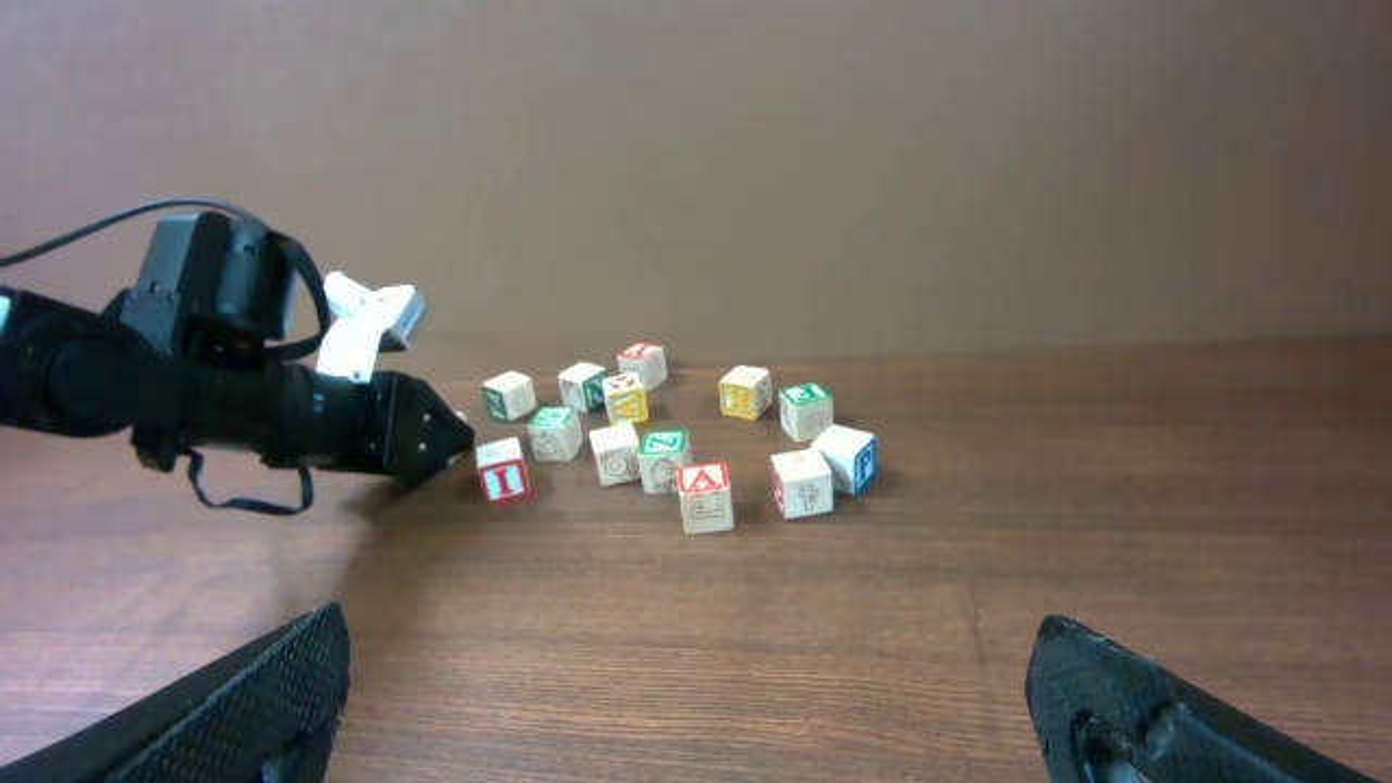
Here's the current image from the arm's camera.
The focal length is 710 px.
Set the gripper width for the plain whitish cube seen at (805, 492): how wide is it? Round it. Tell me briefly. Something like 4 cm.
